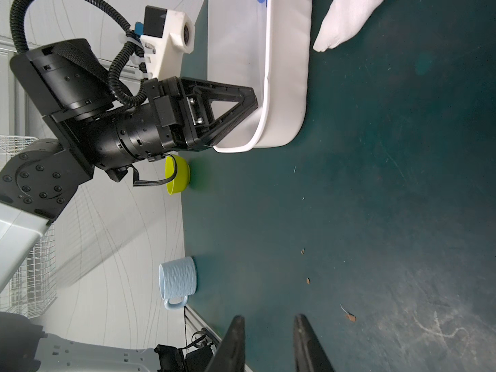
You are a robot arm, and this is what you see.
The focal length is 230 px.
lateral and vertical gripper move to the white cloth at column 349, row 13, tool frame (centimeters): 7 to the right, 13 up
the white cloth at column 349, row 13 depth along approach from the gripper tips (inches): 7
